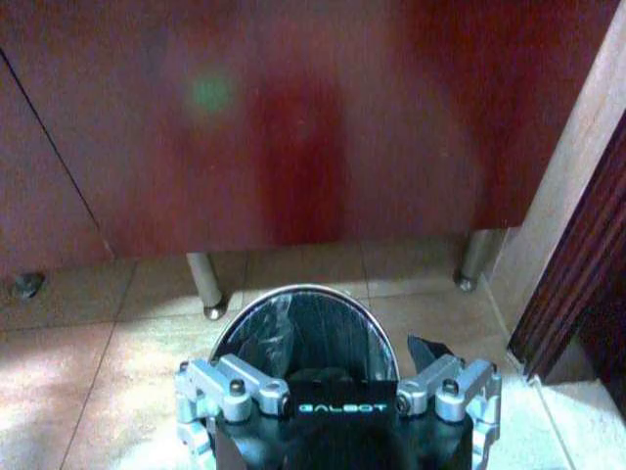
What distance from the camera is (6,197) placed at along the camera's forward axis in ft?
1.621

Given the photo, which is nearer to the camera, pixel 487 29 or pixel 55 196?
pixel 487 29

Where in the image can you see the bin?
(293, 327)

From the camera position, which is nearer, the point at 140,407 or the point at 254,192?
the point at 254,192

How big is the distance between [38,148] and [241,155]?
28.7 centimetres

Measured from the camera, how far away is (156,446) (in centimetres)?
60.1

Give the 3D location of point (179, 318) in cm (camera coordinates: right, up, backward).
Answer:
(-32.7, -13.9, -76.4)

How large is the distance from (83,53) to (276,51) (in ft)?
0.784

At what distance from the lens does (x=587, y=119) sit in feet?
1.505

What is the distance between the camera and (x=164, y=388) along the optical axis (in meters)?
0.667

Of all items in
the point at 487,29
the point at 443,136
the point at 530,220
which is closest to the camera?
the point at 487,29

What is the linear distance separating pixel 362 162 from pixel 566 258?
34.3 centimetres

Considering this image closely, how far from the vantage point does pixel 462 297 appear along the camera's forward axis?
0.768m

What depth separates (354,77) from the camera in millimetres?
431

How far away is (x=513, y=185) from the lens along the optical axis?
0.552m

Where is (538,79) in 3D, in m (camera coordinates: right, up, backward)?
(0.320, 0.174, -0.449)

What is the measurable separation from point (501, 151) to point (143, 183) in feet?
1.890

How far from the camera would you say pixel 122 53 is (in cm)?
39.5
